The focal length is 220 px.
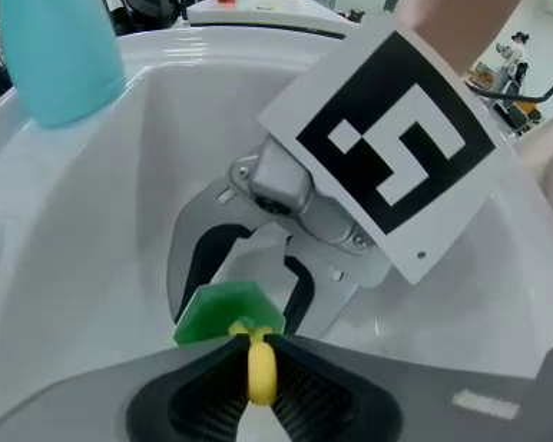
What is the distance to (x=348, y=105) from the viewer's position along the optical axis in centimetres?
7.0

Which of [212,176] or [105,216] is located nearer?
[105,216]

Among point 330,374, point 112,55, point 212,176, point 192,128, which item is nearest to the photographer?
point 330,374

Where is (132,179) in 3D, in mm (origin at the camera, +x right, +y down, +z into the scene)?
(-114, -35, 149)

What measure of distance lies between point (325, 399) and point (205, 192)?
122 millimetres

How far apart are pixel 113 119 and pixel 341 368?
0.643 ft

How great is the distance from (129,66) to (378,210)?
0.789 ft

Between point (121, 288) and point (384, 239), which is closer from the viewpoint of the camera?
point (384, 239)

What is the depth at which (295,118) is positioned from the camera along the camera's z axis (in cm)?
7.7

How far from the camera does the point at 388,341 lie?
202 millimetres

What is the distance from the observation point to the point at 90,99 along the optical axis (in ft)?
0.345

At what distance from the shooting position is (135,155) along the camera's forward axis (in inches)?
5.94

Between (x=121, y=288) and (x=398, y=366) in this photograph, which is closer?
(x=398, y=366)

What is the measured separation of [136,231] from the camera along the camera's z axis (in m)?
0.158

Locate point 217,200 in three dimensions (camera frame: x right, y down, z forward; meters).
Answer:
(-0.036, -0.012, 0.127)

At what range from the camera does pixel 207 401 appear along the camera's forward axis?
0.210 feet

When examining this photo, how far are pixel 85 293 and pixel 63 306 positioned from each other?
0.060 feet

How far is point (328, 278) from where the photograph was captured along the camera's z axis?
12.2 cm

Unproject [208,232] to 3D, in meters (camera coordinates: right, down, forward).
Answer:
(-0.043, 0.007, 0.132)

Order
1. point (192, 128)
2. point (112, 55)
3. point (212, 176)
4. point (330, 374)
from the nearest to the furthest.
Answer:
point (330, 374) < point (112, 55) < point (192, 128) < point (212, 176)

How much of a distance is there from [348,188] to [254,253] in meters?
0.160

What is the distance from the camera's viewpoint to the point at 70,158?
91 millimetres

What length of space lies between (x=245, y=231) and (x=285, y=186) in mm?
56
